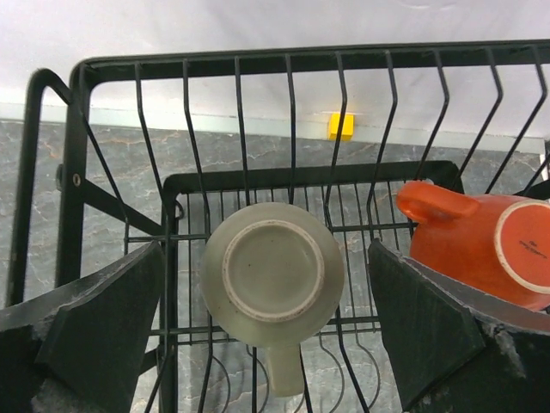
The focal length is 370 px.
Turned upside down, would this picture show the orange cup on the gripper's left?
yes
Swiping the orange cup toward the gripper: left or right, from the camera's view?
left
